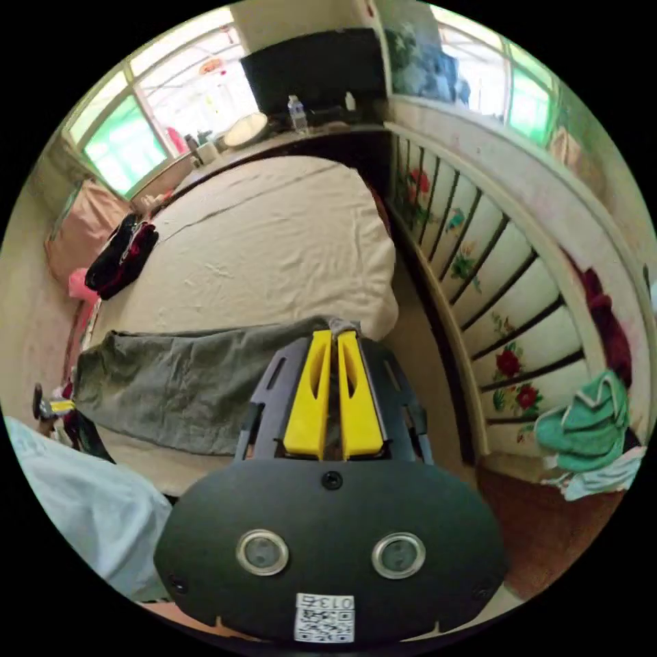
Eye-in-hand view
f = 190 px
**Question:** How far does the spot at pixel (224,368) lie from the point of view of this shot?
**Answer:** 27.7 cm

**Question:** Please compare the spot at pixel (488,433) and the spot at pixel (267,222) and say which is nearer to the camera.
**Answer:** the spot at pixel (267,222)

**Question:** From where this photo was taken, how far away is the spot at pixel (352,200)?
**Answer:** 39.3 cm

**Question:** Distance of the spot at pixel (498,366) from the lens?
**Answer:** 45.5 cm

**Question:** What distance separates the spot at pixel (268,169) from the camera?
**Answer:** 55.8 cm

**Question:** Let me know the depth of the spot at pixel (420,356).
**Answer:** 95.8 cm

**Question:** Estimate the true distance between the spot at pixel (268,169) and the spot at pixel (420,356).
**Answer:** 111.9 cm

